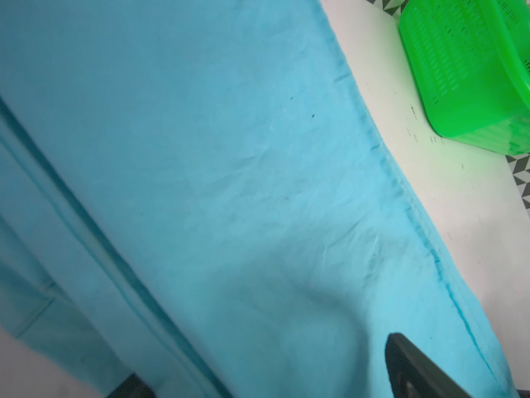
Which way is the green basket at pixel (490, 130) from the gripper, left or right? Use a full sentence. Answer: With respect to the fingers, the green basket at pixel (490, 130) is located on the right.
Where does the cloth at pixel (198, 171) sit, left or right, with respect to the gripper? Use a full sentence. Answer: To center on the cloth at pixel (198, 171), the arm must translate left.
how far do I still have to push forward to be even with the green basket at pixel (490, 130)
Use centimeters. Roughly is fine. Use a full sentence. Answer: Looking down the gripper's axis, the fingertips are behind the green basket at pixel (490, 130) by 23 centimeters.
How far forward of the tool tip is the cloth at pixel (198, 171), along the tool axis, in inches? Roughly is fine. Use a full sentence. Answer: Measured along the approach axis, the fingertips are short of the cloth at pixel (198, 171) by 1 inch.
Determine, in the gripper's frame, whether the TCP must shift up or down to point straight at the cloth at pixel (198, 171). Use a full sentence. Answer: For pointing at the cloth at pixel (198, 171), the required vertical shift in the gripper's own frame is up.
